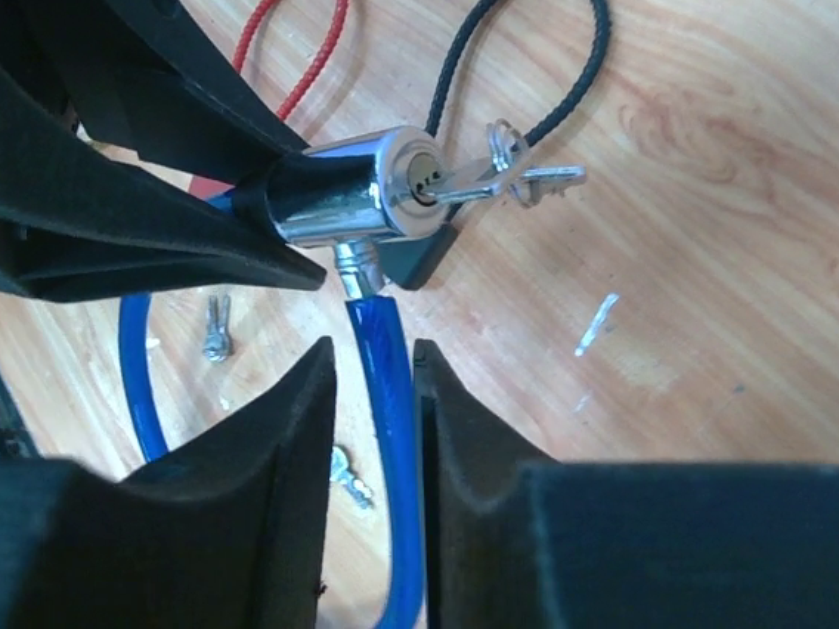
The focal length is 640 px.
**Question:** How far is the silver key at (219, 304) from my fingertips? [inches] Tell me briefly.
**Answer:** Approximately 7.7 inches.

